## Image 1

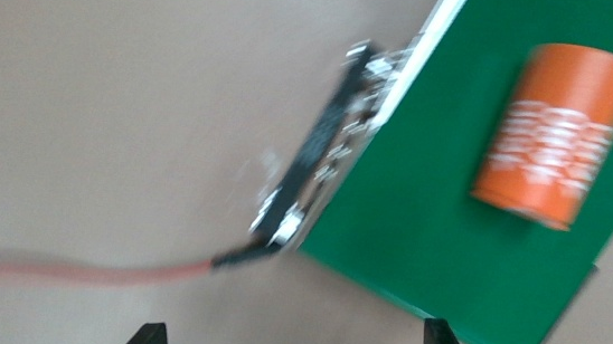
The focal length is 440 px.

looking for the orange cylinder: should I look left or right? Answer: right
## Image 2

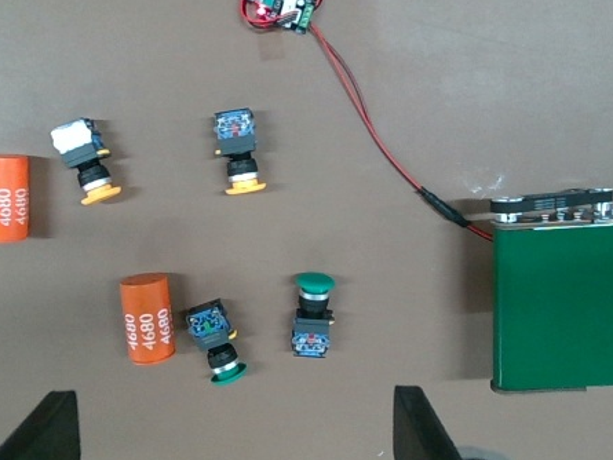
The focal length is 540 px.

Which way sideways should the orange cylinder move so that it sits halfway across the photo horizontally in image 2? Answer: right
